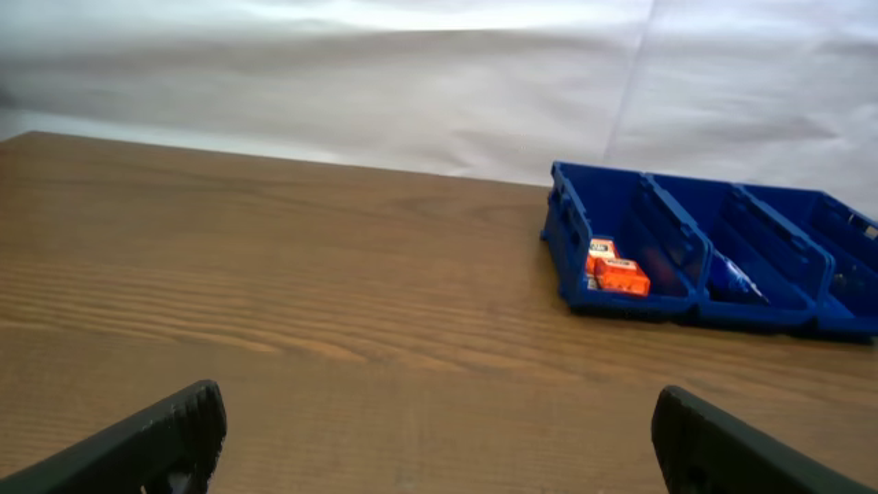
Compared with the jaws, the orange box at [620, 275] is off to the right.
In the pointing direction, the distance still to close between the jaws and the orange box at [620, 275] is 10.3 inches.
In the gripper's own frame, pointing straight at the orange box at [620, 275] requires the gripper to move down.
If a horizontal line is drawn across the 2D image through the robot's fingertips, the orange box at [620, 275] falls above it.
